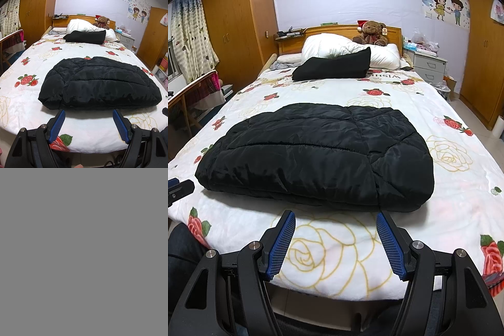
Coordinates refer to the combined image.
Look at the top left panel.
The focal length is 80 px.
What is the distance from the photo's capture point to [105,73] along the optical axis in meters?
0.238

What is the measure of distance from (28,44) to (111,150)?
1957 mm

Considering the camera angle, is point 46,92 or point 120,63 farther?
point 120,63

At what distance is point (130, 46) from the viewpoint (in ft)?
4.785

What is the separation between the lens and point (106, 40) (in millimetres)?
1196

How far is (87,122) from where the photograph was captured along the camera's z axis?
0.213 metres

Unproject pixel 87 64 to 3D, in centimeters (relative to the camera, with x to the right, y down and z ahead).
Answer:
(1.2, -7.5, 29.9)

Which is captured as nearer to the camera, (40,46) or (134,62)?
(134,62)

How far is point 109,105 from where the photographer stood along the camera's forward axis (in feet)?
0.675

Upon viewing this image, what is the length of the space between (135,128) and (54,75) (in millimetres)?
253

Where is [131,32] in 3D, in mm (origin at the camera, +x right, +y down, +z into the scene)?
(1275, -1469, 1543)

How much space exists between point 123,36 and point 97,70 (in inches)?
64.22

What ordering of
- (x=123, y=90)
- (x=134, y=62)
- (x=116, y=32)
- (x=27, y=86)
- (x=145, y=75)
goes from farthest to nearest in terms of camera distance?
(x=116, y=32) → (x=134, y=62) → (x=27, y=86) → (x=145, y=75) → (x=123, y=90)

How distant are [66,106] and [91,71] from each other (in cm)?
13.0

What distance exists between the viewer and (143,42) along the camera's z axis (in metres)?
1.588

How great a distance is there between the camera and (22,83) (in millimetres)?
366

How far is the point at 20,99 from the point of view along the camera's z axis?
0.252 m
